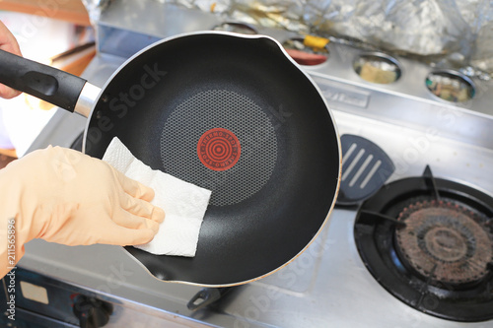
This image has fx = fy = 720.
How much farther from the camera is the black spatula at (362, 169) than the pan rim at (303, 72)? [metres] Answer: 0.187 meters.
Let me know the depth of the red thermo-spot indicator. [metres] Answer: 0.806 meters.
Identify the one closer to the camera: the spot at pixel (479, 185) or the white paper towel at (167, 198). Answer: The white paper towel at (167, 198).
From this vantage point, how far off is the spot at pixel (268, 124)? [metres] Answer: 0.806 meters.
